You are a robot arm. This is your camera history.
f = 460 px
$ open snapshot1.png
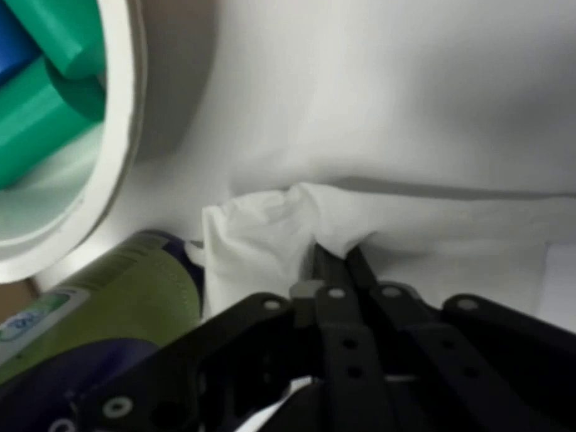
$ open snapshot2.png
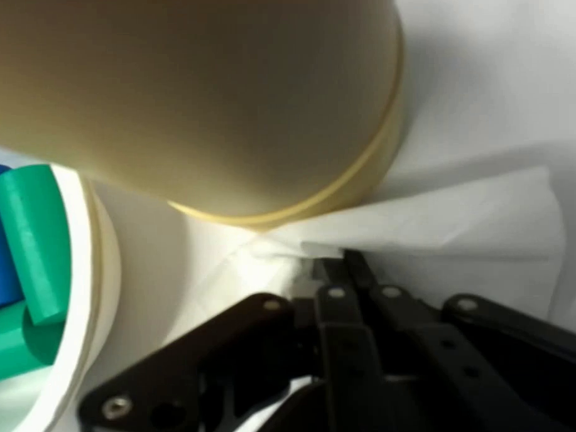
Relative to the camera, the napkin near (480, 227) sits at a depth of 16 centimeters.
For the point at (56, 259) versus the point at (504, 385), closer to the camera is the point at (504, 385).
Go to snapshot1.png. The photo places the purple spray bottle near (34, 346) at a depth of 12 centimeters.
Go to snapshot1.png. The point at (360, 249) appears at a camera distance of 17 centimeters.
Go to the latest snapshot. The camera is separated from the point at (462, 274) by 17 centimeters.
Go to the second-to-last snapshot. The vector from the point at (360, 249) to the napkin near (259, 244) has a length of 4 centimeters.
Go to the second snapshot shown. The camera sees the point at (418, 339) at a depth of 10 centimeters.
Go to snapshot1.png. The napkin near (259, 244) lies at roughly 17 centimeters from the camera.
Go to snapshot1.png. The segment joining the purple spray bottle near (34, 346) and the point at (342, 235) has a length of 10 centimeters.
